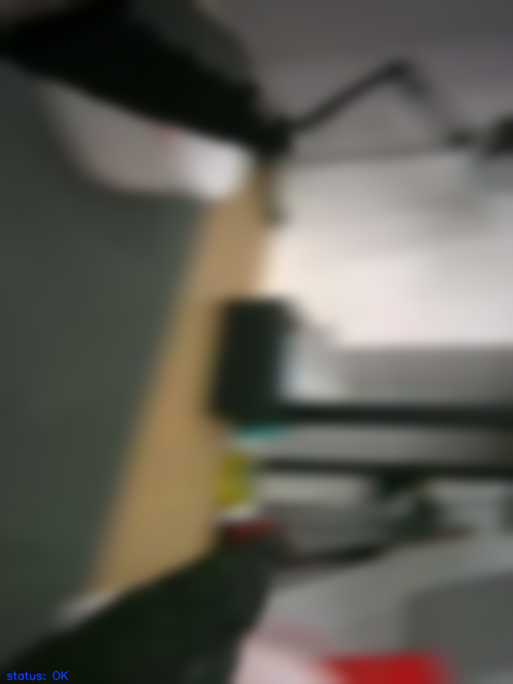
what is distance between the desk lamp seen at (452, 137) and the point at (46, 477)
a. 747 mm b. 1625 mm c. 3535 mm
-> a. 747 mm
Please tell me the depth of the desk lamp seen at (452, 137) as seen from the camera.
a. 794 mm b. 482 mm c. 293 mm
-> a. 794 mm
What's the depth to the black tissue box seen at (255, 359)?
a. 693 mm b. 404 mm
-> a. 693 mm
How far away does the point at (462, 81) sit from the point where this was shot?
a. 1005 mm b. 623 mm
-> a. 1005 mm
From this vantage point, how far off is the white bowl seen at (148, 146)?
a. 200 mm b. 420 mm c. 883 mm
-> b. 420 mm
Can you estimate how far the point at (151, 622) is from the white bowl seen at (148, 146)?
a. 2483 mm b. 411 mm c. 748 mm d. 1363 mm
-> b. 411 mm
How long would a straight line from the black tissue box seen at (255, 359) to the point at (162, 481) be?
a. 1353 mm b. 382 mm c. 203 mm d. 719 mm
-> c. 203 mm
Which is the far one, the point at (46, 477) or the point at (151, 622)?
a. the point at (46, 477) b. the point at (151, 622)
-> a. the point at (46, 477)
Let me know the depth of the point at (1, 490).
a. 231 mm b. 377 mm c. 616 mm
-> b. 377 mm
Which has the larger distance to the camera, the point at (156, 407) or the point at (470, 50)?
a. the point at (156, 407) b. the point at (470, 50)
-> b. the point at (470, 50)
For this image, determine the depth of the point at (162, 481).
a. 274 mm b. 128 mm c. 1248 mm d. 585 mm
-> d. 585 mm
